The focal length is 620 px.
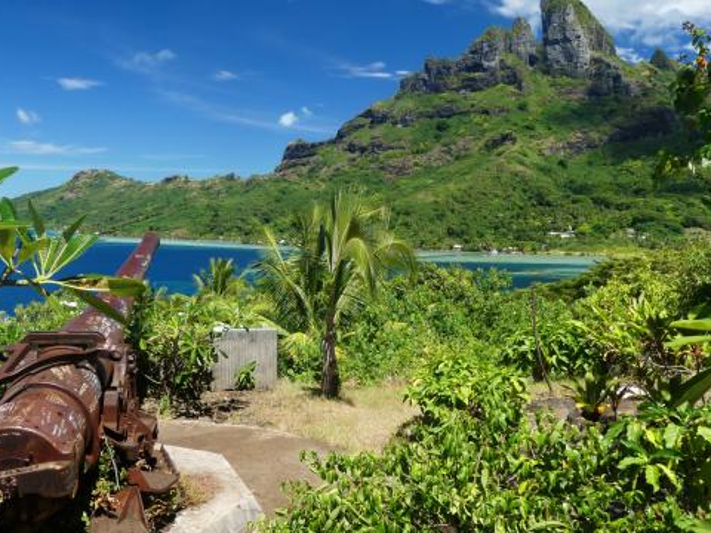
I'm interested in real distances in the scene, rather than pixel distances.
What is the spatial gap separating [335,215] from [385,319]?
531cm

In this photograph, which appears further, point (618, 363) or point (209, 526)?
point (618, 363)

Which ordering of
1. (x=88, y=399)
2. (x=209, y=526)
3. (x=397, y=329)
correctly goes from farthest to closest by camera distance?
(x=397, y=329)
(x=209, y=526)
(x=88, y=399)

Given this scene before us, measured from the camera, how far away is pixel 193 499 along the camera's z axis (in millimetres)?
5121

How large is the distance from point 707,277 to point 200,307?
368 inches

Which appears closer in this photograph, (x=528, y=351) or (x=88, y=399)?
(x=88, y=399)

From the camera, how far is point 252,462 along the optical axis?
22.5ft

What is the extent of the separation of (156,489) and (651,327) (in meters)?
4.39

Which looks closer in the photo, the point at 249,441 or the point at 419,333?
the point at 249,441

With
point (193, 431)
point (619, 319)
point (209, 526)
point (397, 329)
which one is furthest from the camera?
point (397, 329)

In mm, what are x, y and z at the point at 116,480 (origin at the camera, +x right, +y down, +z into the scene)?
(-1777, 1590, 4544)

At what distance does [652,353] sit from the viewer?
5958 millimetres

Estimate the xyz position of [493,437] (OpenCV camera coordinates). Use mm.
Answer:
(701, 868, 3170)

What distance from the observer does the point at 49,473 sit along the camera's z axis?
2.87m

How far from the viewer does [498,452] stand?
3.03m

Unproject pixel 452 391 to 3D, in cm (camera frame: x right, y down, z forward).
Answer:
(92, 119, 591)

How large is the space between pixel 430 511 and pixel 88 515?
115 inches

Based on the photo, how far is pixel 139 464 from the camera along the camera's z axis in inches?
196

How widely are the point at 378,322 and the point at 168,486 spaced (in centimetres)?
982

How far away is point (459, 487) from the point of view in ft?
9.28

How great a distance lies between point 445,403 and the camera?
607cm

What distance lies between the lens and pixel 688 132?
156 inches

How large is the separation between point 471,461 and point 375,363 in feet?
30.8
